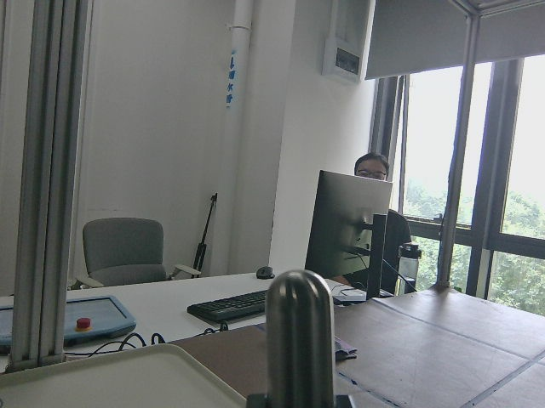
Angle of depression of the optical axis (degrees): 4 deg
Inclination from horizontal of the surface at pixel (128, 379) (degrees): 1 deg
